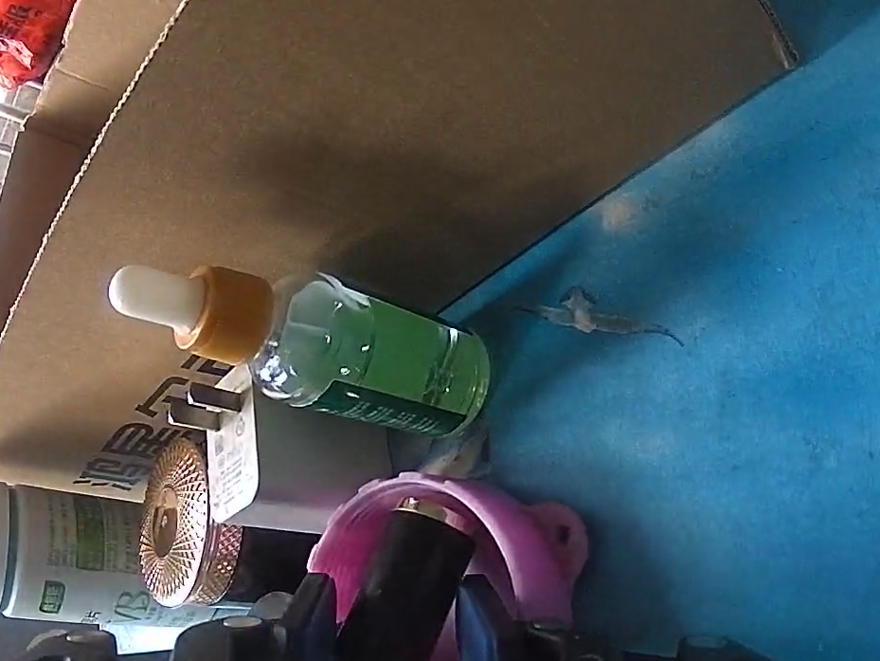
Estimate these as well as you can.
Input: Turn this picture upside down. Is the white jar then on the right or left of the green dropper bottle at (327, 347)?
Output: right
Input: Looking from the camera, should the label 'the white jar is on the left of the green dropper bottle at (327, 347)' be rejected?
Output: no
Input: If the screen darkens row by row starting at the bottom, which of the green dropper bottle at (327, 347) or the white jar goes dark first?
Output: the white jar
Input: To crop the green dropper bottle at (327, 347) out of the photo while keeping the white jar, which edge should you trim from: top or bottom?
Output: top
